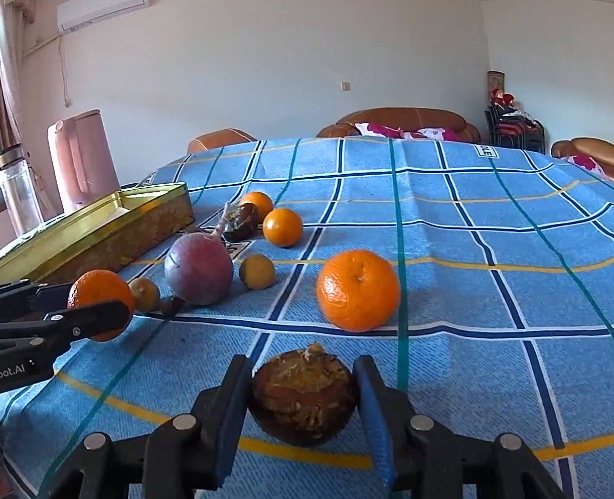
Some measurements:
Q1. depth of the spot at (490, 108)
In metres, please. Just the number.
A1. 3.156

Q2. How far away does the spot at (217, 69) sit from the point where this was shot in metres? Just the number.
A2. 2.220

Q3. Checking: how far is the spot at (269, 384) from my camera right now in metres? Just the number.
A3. 0.098

